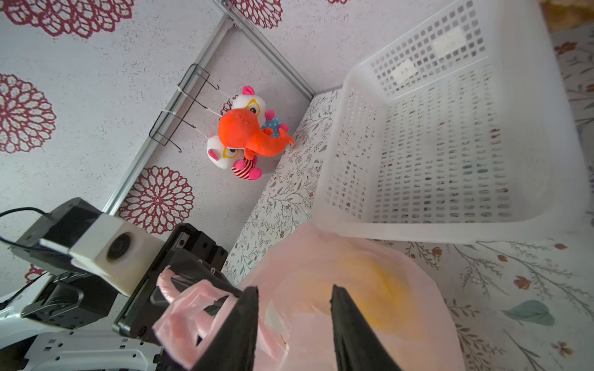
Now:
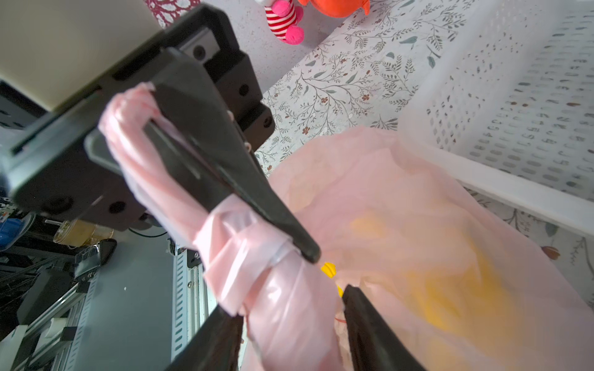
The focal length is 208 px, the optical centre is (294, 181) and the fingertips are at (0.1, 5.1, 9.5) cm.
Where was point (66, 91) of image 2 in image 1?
[134, 285]
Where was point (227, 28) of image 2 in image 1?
[190, 227]
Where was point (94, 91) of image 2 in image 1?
[146, 279]
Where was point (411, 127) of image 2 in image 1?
[320, 215]
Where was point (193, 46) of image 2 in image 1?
[179, 241]
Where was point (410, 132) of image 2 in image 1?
[321, 218]
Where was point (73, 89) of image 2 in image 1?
[137, 283]
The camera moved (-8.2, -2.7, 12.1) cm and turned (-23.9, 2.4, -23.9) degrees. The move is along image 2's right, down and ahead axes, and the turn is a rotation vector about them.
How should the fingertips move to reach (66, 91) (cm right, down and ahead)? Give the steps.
Same point in image 1: (134, 285)
Lens distortion: small
Without the rotation = (134, 285) rotated by (23.9, -2.4, 23.9) degrees = (117, 123)
Shift in x = 117 − 66 = 51 px
Pixels from centre = 117 − 294 = -177 px
Depth = (focal length × move right − pixels from centre × move ahead) ÷ shift = (208 × (-8.2) − (-177) × 12.1) ÷ 51 = (-1705.6 − (-2141.7)) ÷ 51 = 436.1 ÷ 51 = 8.6 cm
Right of the camera ≈ -9.5 cm
Down from the camera ≈ -3.5 cm
Offset = (right, down, depth) − fingertips = (-9.5, -3.5, 8.6) − (0.1, 5.1, 9.5) = (-9.6, -8.6, -0.9) cm
Between the fingers? no
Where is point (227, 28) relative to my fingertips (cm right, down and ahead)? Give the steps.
Same point in image 1: (190, 227)
Lens distortion: small, but non-square pixels can throw off triangulation
Estimated depth ≈ 9.6 cm
Right of the camera ≈ -3.1 cm
Down from the camera ≈ -6.6 cm
Offset = (right, down, depth) − fingertips = (-3.1, -6.6, 9.6) − (0.1, 5.1, 9.5) = (-3.2, -11.7, 0.1) cm
Between the fingers? no
